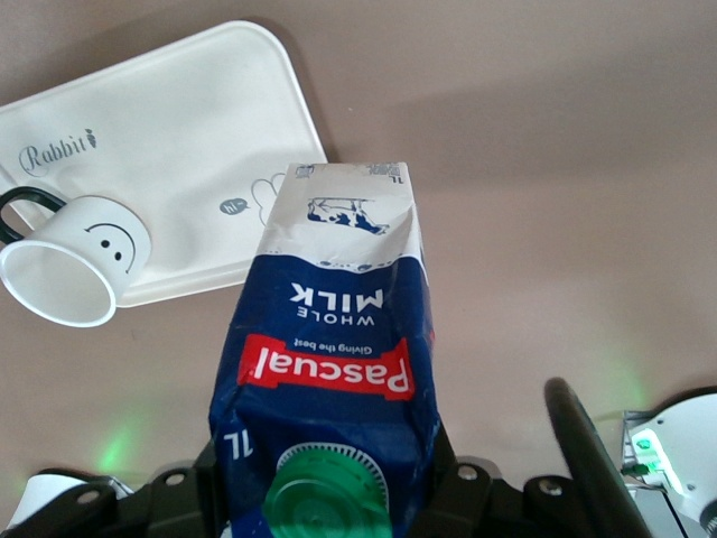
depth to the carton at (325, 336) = 14.8 centimetres
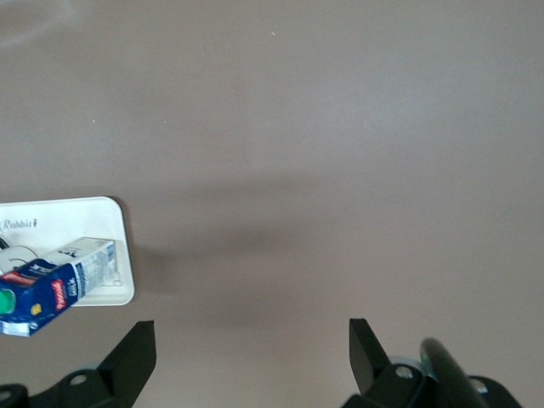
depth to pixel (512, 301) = 56.6 centimetres
